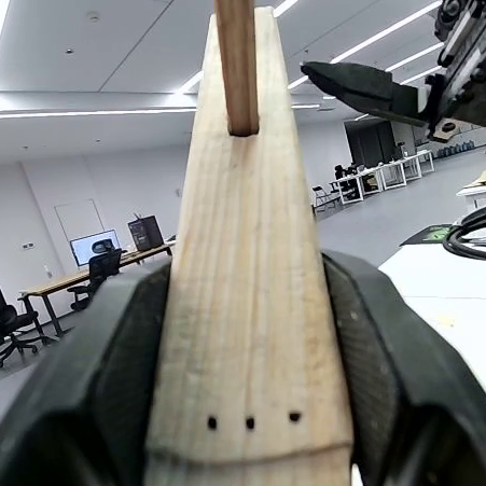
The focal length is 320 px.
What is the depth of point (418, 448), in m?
0.06
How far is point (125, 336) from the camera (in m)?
0.07
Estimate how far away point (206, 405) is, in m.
0.07
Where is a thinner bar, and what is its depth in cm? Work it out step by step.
Location: (235, 50)
Edge pixels: (220, 55), (256, 54)
Size in the image = √((256 - 220)² + (55 - 54)²) = 36 px
True size ≈ 1.0 cm
Distance = focal length × true size / size in the image = 320 × 1.0 / 36 = 8.9 cm
